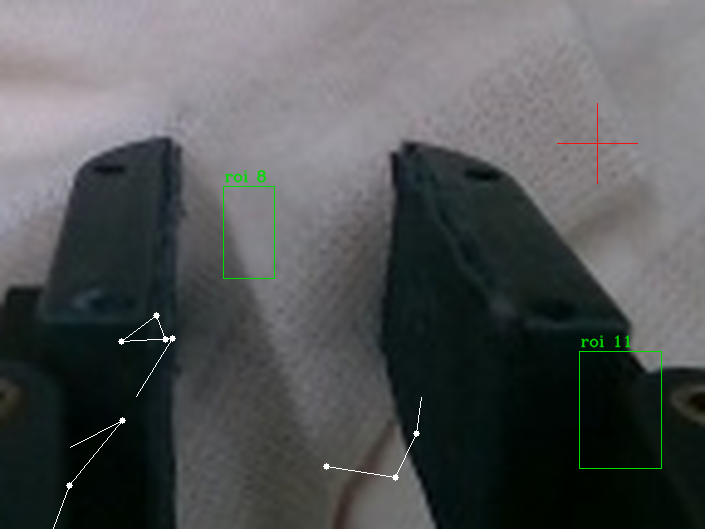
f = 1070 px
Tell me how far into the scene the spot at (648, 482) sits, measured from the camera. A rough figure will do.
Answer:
0.07 m
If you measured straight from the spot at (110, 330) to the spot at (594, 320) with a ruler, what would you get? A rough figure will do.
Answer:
0.03 m
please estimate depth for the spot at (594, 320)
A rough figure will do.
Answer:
0.07 m
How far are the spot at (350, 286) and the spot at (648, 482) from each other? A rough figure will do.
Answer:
0.04 m
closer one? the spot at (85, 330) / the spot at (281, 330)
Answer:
the spot at (85, 330)
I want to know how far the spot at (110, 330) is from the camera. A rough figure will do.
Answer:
0.07 m
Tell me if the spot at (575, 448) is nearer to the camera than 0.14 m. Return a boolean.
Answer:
true
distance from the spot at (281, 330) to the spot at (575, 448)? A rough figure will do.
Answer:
0.03 m
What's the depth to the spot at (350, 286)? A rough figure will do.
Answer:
0.10 m
